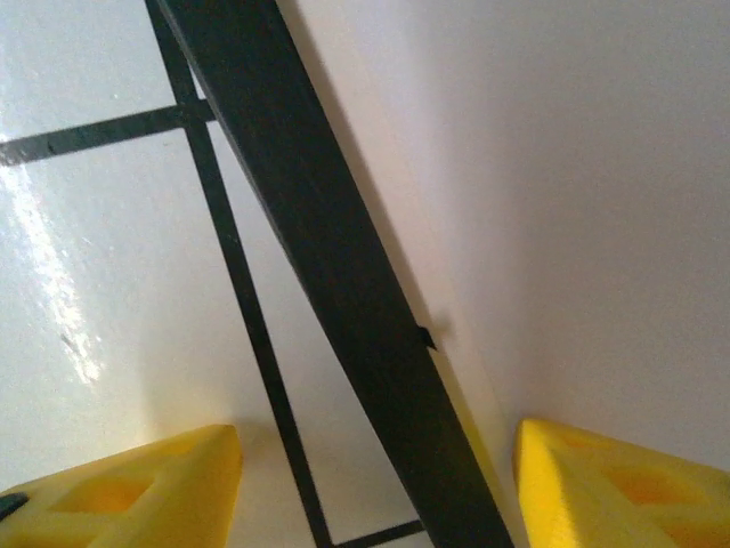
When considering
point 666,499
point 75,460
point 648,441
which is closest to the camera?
point 666,499

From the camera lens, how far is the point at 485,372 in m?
0.099

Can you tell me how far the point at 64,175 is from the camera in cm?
7.7

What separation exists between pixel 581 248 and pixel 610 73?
3.5 cm

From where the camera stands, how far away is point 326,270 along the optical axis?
0.284ft

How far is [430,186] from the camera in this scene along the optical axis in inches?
3.43

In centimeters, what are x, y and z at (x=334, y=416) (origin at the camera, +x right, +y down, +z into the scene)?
(-0.6, 2.9, 9.6)

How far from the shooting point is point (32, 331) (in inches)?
3.23

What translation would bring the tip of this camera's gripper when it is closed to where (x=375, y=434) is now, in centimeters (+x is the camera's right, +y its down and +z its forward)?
(0.0, 0.0, 0.5)

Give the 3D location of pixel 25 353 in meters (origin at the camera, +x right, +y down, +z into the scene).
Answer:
(-0.063, 0.014, 0.083)

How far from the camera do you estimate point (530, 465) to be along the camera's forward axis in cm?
8.4

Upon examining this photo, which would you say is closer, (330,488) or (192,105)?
(192,105)

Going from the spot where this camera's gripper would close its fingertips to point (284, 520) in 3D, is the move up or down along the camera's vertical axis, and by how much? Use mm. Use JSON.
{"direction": "down", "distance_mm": 20}

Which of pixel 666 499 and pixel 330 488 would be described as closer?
pixel 666 499

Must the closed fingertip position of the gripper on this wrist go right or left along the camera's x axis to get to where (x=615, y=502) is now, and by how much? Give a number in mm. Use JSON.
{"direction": "right", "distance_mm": 31}

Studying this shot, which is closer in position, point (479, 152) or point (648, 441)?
point (479, 152)

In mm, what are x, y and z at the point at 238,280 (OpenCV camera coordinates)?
(-24, 0, 86)

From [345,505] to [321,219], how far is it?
65 mm

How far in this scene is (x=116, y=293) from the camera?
8.3 centimetres

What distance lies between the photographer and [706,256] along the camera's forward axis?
0.100 m

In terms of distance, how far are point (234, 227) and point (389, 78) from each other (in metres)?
0.039

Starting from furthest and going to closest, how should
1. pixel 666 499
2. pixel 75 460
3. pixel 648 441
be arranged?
pixel 648 441 → pixel 75 460 → pixel 666 499

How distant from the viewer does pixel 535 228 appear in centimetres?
9.3

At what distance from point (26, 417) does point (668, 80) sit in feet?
0.465

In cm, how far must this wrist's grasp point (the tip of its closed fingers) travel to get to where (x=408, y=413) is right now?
1.0

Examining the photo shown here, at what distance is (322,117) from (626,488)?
0.262 feet

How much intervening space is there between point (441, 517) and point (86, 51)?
0.115 m
